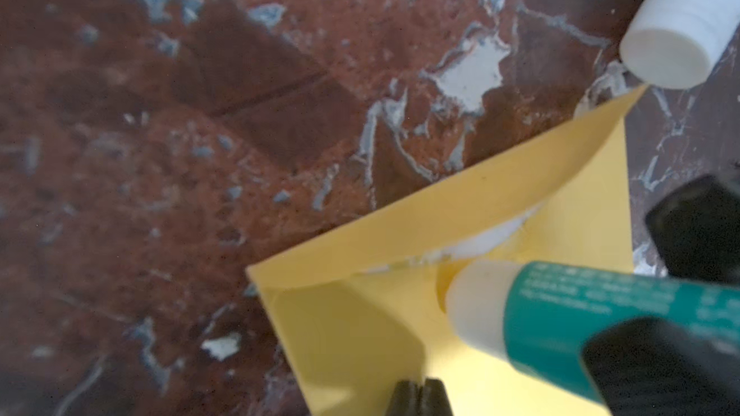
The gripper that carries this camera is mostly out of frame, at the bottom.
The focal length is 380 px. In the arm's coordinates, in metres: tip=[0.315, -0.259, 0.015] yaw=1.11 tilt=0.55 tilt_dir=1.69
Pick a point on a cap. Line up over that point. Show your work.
Cap: pixel (684, 21)
Going straight down, the gripper lands at: (411, 387)
Offset right in the image ≈ 0.065 m
Offset up in the image ≈ 0.088 m
Image right, in the arm's axes = (cos(yaw), sin(yaw)) = (cos(1.11), sin(1.11)) = (0.445, 0.896)
Image up, in the arm's axes = (-sin(yaw), cos(yaw)) = (-0.896, 0.445)
Move = offset right × image right + offset up × image up = 0.065 × (0.445, 0.896) + 0.088 × (-0.896, 0.445) = (-0.050, 0.097) m
Target = tip + move = (0.315, -0.259) + (-0.050, 0.097) = (0.265, -0.162) m
Distance to move = √((-0.050)² + 0.097²) = 0.109 m
Already lined up (within 0.02 m)? 0.109 ≥ 0.02, so no
